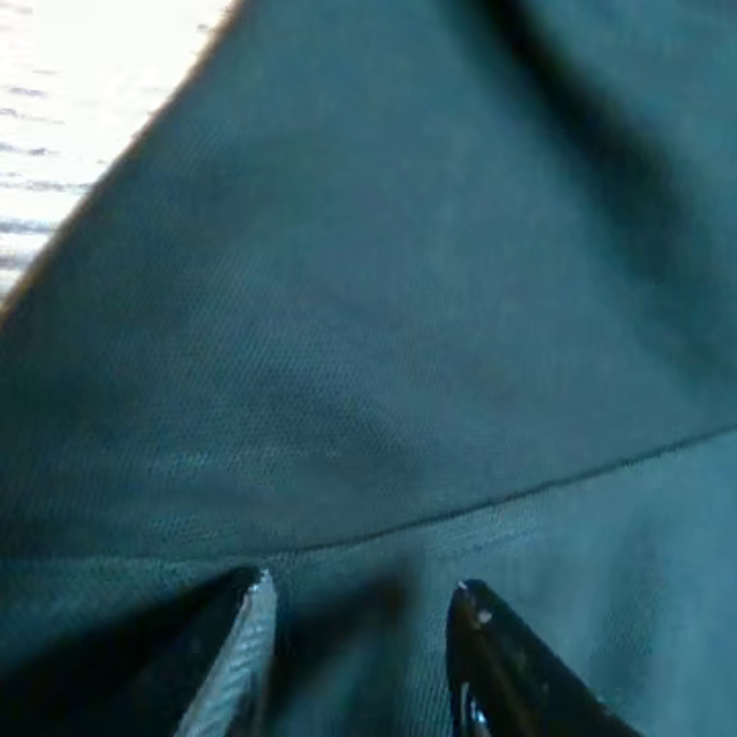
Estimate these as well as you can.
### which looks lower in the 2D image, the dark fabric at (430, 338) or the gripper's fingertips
the gripper's fingertips

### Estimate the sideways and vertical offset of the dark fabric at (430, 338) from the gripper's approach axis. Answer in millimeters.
right: 13mm, up: 26mm

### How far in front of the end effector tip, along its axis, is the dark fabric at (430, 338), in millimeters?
36mm

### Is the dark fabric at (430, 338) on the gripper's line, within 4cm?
yes

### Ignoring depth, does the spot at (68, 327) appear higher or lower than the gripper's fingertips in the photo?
higher

